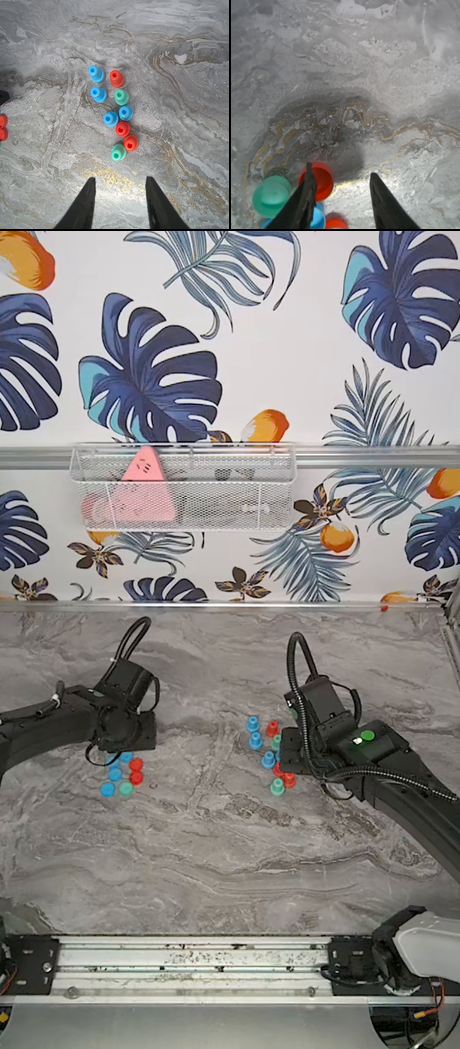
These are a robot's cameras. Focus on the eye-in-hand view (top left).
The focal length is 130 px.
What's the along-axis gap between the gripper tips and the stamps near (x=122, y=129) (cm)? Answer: I'd say 11.8 centimetres.
